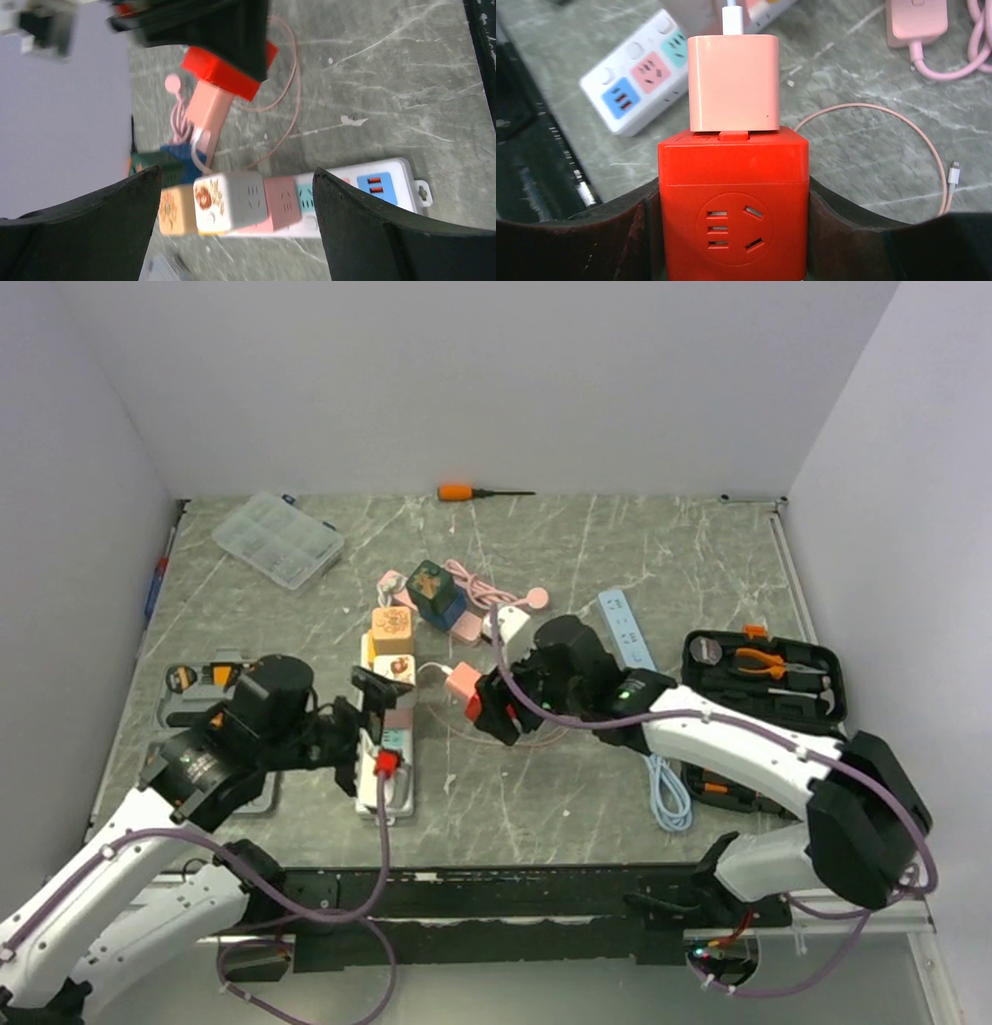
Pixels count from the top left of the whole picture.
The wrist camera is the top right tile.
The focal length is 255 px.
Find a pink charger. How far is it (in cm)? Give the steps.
Pixel: (733, 82)
Edges: (689, 83), (777, 82)
Apparent size = sqrt((777 - 689)^2 + (83 - 82)^2) = 88 px
True size: about 3.9 cm
Depth = focal length * true size / apparent size = 255 * 3.9 / 88 = 11.3 cm
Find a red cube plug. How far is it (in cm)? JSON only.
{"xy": [733, 228], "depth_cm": 9.8}
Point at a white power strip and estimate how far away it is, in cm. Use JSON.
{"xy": [632, 76], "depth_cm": 26.7}
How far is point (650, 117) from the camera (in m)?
0.28
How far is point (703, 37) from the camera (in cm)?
11.0
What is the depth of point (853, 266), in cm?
6.3
